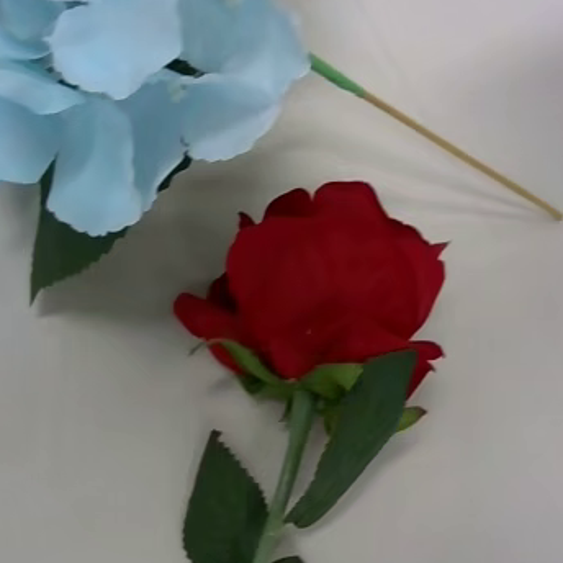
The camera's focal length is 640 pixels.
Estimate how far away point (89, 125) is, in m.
0.16
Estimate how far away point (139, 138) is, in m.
0.16
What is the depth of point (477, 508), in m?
0.27
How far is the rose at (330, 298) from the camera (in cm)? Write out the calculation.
Actual span: about 6.2 cm
Endpoints: (239, 227), (398, 351)
Span in the image = sqrt((398 - 239)^2 + (351 - 227)^2) = 202 px
Distance = focal length * actual span / span in the image = 640 * 6.2 / 202 = 19.6 cm
